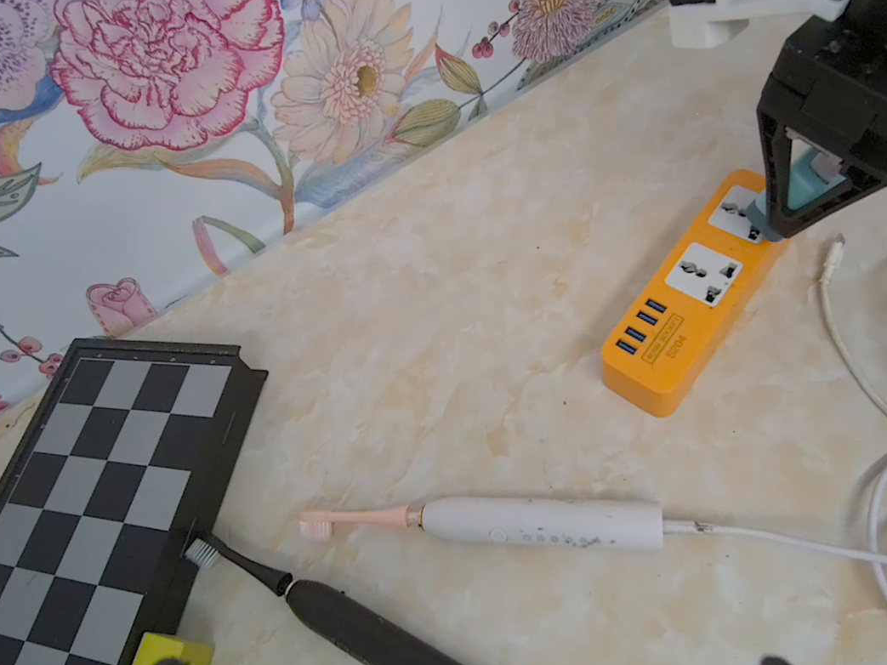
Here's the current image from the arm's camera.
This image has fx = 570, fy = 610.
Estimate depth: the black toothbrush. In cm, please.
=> 30.2
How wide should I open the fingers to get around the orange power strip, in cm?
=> 5.1
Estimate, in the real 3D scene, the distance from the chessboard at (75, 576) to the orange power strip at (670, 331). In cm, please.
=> 38.6
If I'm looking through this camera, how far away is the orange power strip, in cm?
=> 33.0
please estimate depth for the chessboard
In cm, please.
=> 35.2
